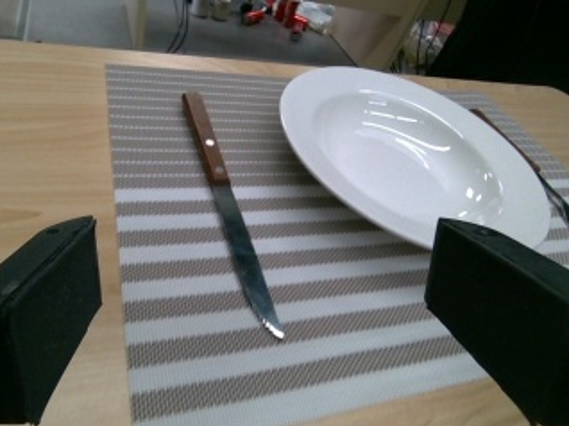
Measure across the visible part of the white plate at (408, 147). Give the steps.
Real size: about 20.6 cm
Opposite edges: (280, 95), (548, 229)
Apparent size = sqrt((548 - 280)^2 + (229 - 95)^2) = 300 px
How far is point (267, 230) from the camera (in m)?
0.252
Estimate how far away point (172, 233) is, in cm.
23.3
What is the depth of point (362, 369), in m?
0.203
